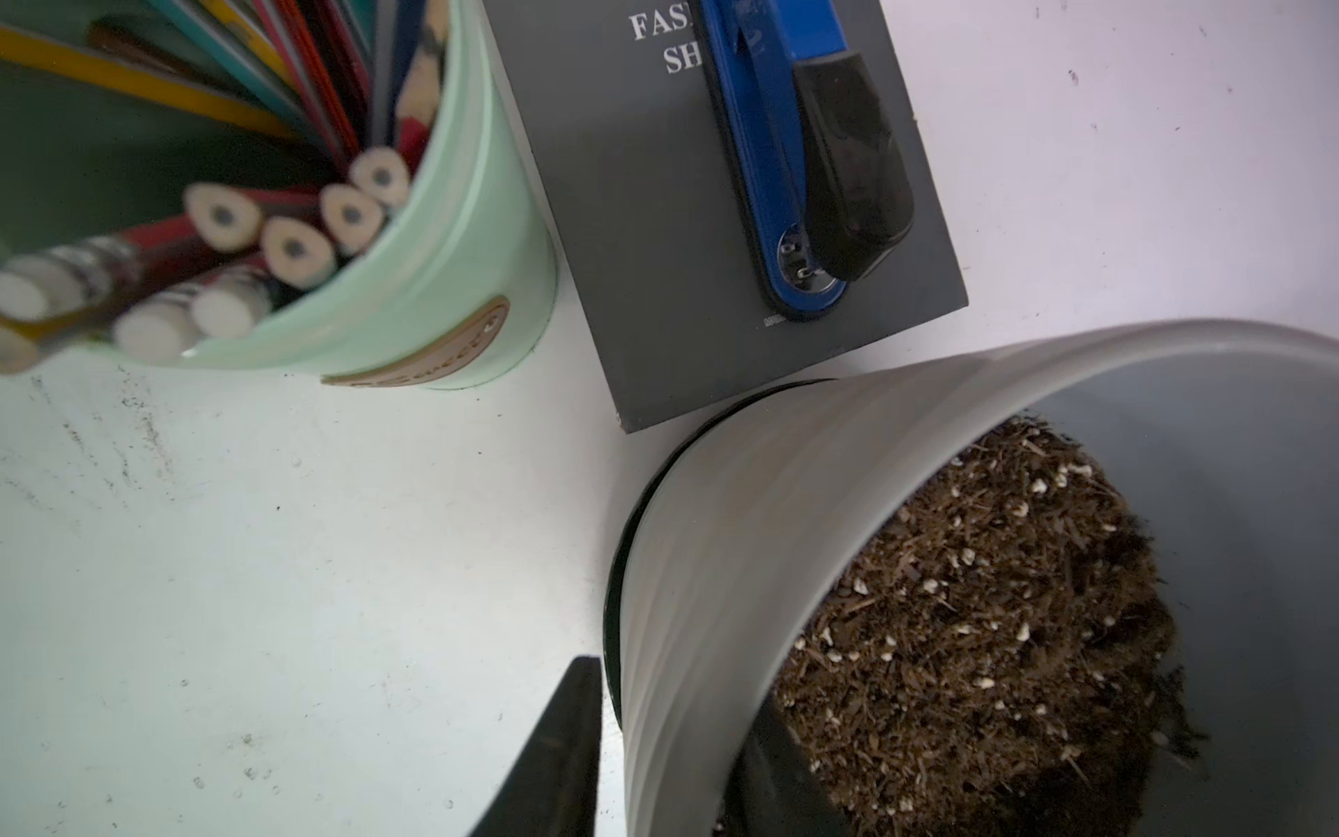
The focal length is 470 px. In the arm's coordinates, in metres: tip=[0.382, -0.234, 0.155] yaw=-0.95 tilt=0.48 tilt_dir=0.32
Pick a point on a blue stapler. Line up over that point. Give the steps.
Blue stapler: at (811, 146)
Spot straight below the gripper: (661, 679)
Offset right in the image ≈ 0.060 m
Offset up in the image ≈ 0.132 m
Image right, in the arm's axes = (cos(yaw), sin(yaw)) = (cos(-0.95), sin(-0.95)) = (0.582, -0.813)
Image up, in the arm's axes = (-sin(yaw), cos(yaw)) = (0.813, 0.582)
Move = offset right × image right + offset up × image up = 0.060 × (0.582, -0.813) + 0.132 × (0.813, 0.582) = (0.142, 0.028) m
Target = tip + move = (0.382, -0.234) + (0.142, 0.028) = (0.524, -0.206) m
Distance to move = √(0.142² + 0.028²) = 0.145 m
Lined up before the move (within 0.02 m)? 0.145 ≥ 0.02, so no
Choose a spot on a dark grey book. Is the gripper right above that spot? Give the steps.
Dark grey book: at (602, 62)
Spot straight below the gripper: (661, 679)
Offset right in the image ≈ -0.007 m
Offset up in the image ≈ 0.186 m
Image right, in the arm's axes = (cos(yaw), sin(yaw)) = (cos(-0.95), sin(-0.95)) = (0.582, -0.813)
Image up, in the arm's axes = (-sin(yaw), cos(yaw)) = (0.813, 0.582)
Move = offset right × image right + offset up × image up = -0.007 × (0.582, -0.813) + 0.186 × (0.813, 0.582) = (0.147, 0.114) m
Target = tip + move = (0.382, -0.234) + (0.147, 0.114) = (0.529, -0.120) m
Distance to move = √(0.147² + 0.114²) = 0.186 m
Lined up (within 0.02 m)? 0.186 ≥ 0.02, so no
